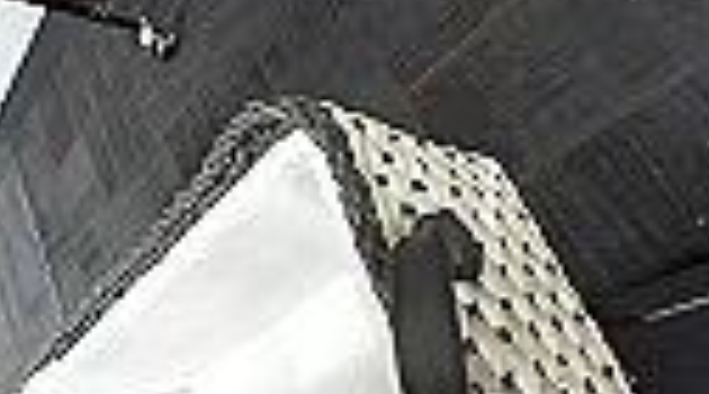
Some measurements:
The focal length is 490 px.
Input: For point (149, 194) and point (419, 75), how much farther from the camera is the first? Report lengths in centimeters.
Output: 50.4
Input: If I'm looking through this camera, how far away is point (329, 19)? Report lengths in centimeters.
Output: 99.6
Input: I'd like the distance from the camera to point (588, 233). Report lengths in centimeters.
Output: 71.1
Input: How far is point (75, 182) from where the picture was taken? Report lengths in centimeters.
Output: 163.9
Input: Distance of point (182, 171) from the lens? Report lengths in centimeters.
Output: 129.0
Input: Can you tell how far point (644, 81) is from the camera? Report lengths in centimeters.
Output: 67.1
